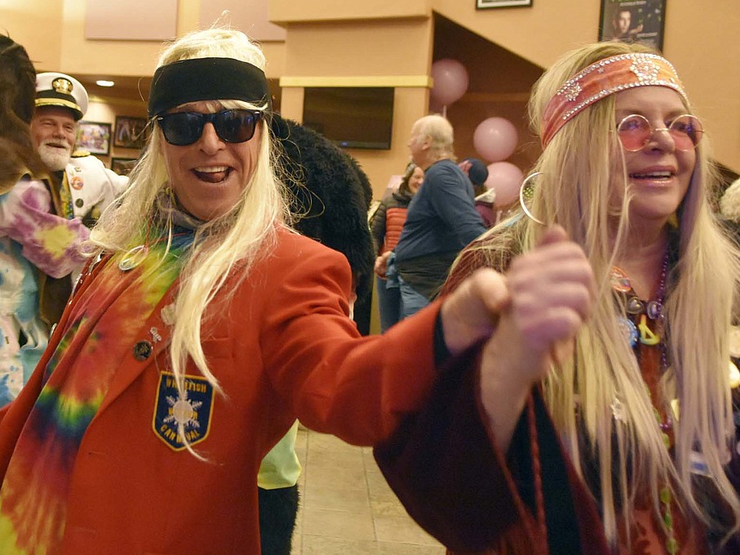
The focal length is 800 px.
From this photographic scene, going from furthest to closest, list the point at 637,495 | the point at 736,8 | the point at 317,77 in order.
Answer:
the point at 317,77 > the point at 736,8 > the point at 637,495

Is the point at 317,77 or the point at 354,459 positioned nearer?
the point at 354,459

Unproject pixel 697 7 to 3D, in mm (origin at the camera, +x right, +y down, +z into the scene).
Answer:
(3021, -2484, 7498)

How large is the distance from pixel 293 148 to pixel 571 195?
4.85 ft

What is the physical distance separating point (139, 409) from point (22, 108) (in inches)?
60.0

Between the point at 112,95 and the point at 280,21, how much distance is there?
453cm

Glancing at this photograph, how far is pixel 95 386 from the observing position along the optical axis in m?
1.32

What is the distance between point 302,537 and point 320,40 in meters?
7.38

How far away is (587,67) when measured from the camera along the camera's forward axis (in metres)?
1.39

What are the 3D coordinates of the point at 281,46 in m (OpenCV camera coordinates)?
(-1.20, -3.14, 10.93)

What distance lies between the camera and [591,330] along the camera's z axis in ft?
4.08

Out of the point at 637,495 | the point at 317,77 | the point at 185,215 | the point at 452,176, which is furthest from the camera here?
the point at 317,77

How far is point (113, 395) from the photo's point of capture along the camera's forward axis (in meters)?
1.28

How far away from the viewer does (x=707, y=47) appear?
294 inches

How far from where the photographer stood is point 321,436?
4966 millimetres

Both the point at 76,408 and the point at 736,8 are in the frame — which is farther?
the point at 736,8

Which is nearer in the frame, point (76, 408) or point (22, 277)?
point (76, 408)

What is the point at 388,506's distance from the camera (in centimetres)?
388

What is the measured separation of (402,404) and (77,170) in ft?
7.76

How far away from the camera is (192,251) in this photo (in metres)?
1.42

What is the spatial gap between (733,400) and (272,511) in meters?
1.78

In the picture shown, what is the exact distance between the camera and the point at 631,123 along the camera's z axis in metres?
1.31

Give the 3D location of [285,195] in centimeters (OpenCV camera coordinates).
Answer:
(-21, -20, 200)
